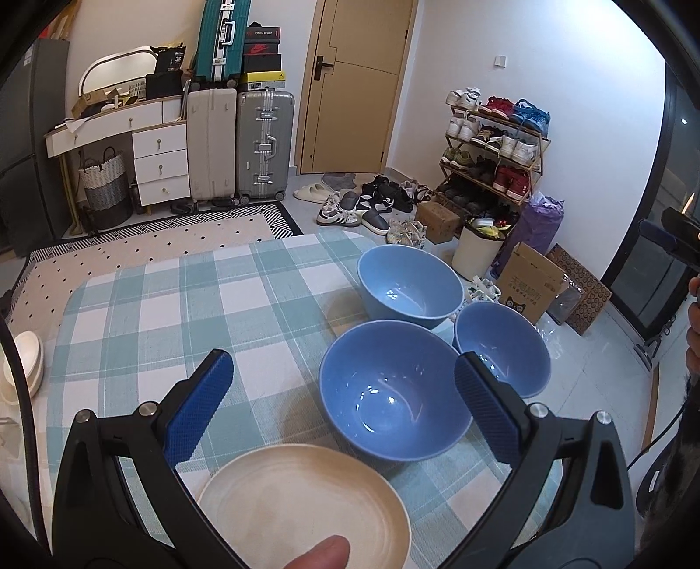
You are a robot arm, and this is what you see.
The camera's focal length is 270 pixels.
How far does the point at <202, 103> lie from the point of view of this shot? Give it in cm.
137.8 cm
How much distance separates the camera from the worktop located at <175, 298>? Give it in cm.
47.0 cm
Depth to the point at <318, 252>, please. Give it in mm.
677 mm
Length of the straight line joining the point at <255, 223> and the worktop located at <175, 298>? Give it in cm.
143.9 cm
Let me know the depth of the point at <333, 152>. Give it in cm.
260.1 cm
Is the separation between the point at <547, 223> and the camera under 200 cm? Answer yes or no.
yes
